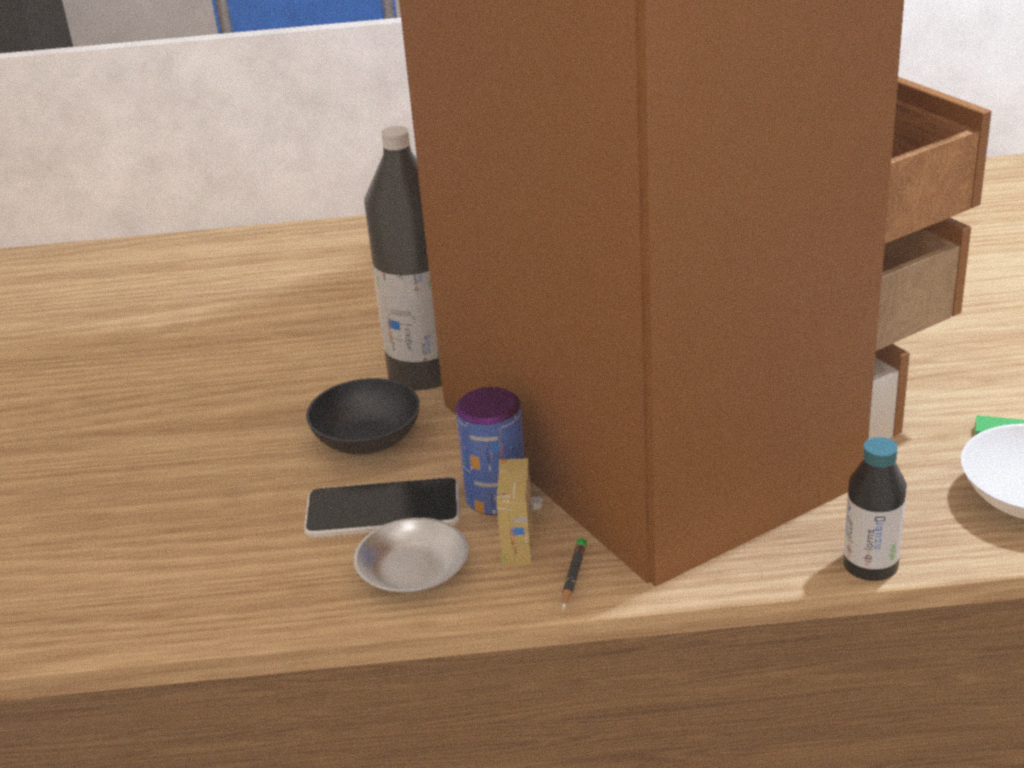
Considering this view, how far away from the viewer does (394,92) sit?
2008 mm

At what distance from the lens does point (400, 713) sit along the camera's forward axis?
7.878ft

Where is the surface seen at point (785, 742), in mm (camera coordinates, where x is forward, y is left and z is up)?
(2289, -442, -579)

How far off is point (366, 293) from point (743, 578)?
0.75 metres

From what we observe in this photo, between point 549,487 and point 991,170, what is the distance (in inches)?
39.12

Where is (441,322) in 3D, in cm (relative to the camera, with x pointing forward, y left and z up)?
(158.0, 7.9, 6.9)

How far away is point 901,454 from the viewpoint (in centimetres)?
151.4

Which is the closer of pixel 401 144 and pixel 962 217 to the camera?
pixel 401 144

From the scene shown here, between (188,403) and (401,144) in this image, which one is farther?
(188,403)

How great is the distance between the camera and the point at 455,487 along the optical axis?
1505mm

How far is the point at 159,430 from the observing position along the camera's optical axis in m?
1.65

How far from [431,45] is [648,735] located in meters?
1.34

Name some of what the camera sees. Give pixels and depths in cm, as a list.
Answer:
- phone (379,505): 148.8 cm
- bowl (411,555): 142.1 cm

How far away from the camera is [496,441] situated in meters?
1.42

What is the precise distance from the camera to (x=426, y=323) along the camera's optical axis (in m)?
1.64

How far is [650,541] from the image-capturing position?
1340 mm

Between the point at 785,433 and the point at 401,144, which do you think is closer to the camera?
the point at 785,433

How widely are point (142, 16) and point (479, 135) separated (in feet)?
10.46
